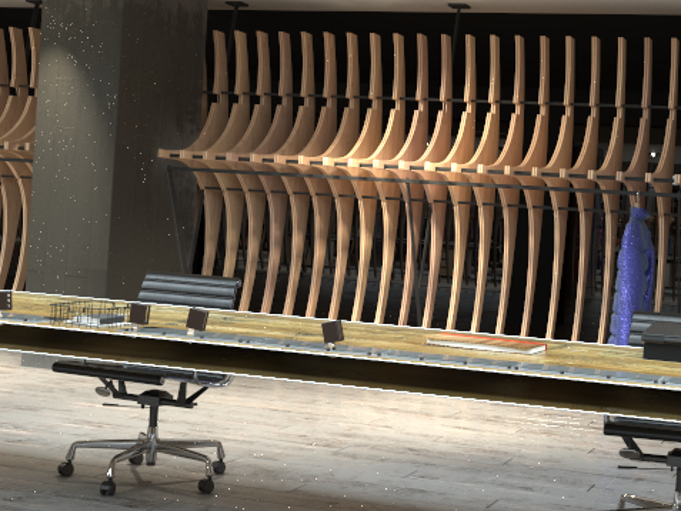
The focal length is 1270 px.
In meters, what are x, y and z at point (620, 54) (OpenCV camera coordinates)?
(1.92, -1.38, 8.55)

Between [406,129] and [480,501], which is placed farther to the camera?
[406,129]

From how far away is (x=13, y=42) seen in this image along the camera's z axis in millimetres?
10475

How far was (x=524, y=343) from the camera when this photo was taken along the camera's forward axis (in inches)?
162

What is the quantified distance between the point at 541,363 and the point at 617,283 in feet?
13.7

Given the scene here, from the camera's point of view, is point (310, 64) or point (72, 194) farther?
point (310, 64)

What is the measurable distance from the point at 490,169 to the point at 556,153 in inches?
21.0

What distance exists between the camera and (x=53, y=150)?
8810 mm

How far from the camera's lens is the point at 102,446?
17.8 ft

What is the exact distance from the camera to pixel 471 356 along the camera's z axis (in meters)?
3.82

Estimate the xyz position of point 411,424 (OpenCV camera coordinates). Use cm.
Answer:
(41, 96, 720)

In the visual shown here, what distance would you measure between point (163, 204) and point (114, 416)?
2553 millimetres

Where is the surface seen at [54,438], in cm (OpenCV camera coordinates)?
(-136, 88, 624)

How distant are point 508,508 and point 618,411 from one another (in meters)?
1.88

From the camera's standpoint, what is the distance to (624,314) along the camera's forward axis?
298 inches

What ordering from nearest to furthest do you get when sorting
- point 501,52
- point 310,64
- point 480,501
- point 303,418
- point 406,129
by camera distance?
point 480,501 < point 303,418 < point 310,64 < point 501,52 < point 406,129

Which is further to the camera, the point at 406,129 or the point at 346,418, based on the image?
the point at 406,129

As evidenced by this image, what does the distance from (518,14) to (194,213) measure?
3087 mm

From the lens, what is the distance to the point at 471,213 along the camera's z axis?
16.1 metres

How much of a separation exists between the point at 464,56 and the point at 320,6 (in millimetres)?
3442

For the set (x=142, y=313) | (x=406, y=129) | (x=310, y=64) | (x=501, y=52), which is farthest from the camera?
(x=406, y=129)

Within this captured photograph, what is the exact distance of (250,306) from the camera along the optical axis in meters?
16.0

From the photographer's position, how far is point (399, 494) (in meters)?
5.33
